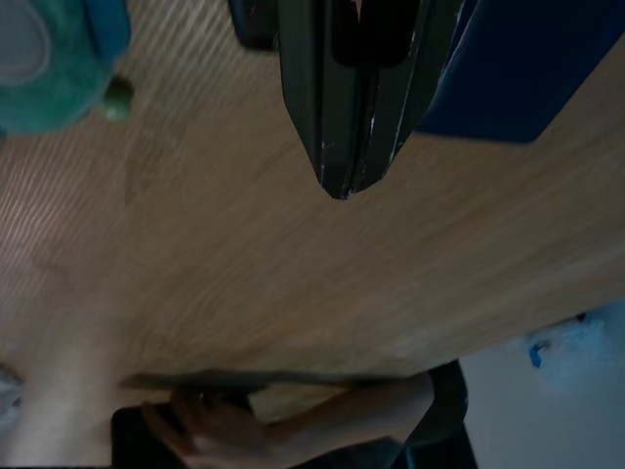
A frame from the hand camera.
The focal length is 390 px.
What's the distance from my viewpoint to the spot at [36, 195] (centimeters)? Leave out the unit.

19.1

What's the camera's distance to the spot at [536, 296] (centimeters)? Leave out the unit.

35.2

Am I right that the spot at [79, 389] is closer to the camera than the spot at [585, 233], or not? True or false?

false

depth from camera for the spot at [333, 337]
(Unit: centimeters) Leave out the unit.

37.2

